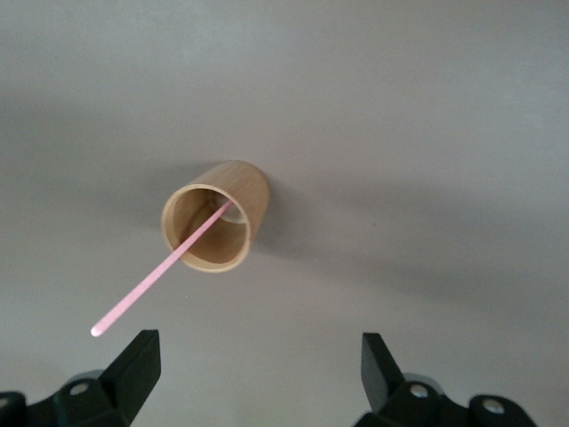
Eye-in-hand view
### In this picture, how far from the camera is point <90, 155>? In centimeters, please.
41.5 cm

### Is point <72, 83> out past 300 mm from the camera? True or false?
true

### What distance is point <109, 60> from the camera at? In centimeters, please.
37.8 cm

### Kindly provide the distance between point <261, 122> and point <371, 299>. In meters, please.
0.264 m

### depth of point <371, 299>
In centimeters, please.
45.2 cm

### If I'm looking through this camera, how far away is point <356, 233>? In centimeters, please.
42.4 cm

